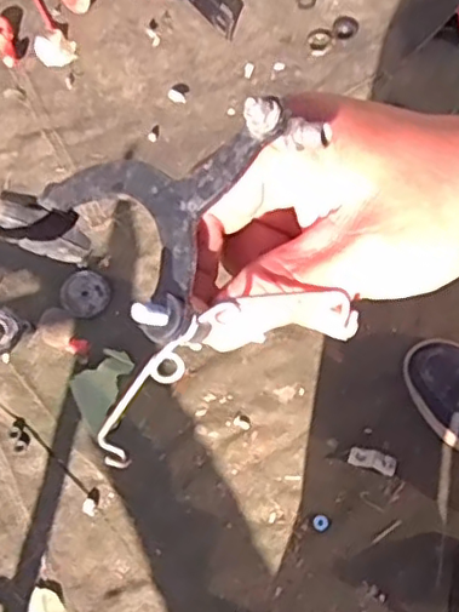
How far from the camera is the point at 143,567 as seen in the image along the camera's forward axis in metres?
0.763

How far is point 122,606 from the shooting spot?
2.455 feet

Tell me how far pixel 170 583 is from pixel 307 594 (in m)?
0.144

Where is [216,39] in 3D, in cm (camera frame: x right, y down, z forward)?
(-1.6, -37.1, 105.7)

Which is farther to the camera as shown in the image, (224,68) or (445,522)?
(224,68)

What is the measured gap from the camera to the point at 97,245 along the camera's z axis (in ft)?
3.078

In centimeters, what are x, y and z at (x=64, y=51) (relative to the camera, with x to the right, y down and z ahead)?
(-22.6, -35.2, 107.1)

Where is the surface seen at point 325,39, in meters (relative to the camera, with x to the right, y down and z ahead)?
(0.127, -0.347, 0.973)

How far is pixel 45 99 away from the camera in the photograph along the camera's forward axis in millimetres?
1044

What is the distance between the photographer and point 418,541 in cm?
72.8

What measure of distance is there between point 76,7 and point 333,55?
38.0 cm

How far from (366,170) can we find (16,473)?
696 mm

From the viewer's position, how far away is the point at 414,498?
0.745 meters

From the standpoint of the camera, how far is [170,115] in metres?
1.007

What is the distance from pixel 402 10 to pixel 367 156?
0.914 m

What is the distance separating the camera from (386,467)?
0.764m

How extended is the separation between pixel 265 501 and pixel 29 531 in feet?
0.843

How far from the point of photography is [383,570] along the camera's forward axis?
2.378 feet

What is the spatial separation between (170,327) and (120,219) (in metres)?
0.751
